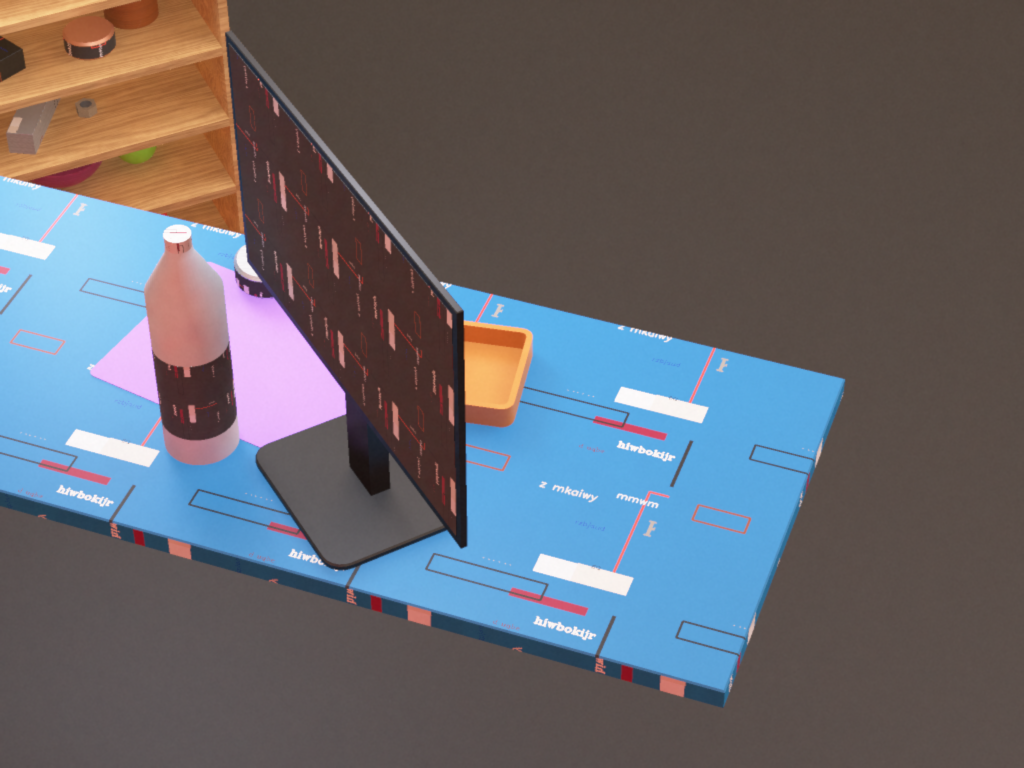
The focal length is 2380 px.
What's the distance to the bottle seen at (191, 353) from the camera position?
2.64 m
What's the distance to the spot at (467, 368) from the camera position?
2.88 m
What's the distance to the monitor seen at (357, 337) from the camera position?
2.53 m
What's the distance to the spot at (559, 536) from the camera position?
2.68 m
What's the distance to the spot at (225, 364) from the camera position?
2.69 m
